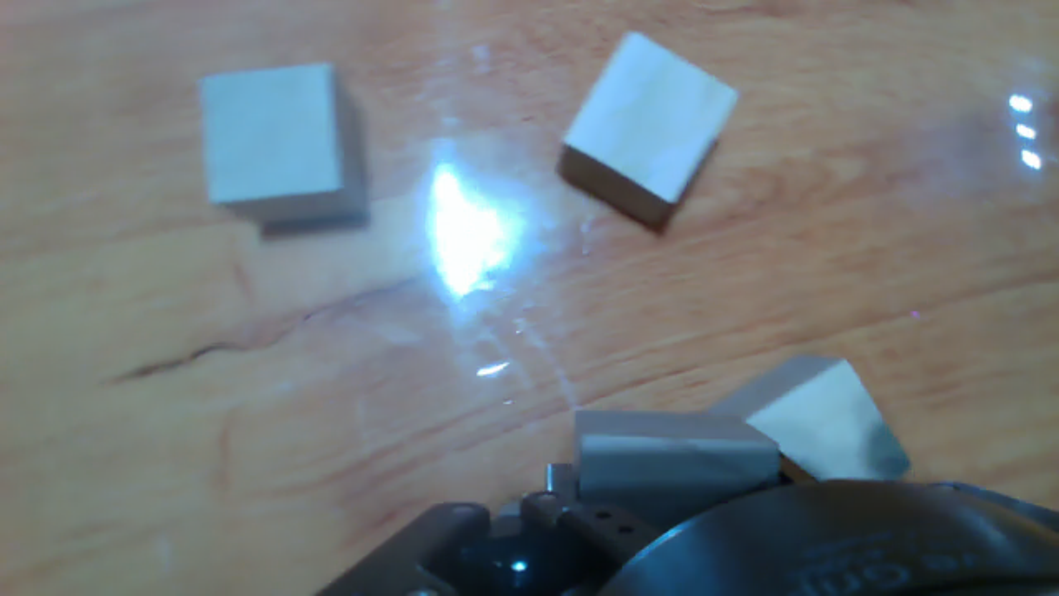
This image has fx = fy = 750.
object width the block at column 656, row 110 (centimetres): 4.9
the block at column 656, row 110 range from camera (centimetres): 28.6
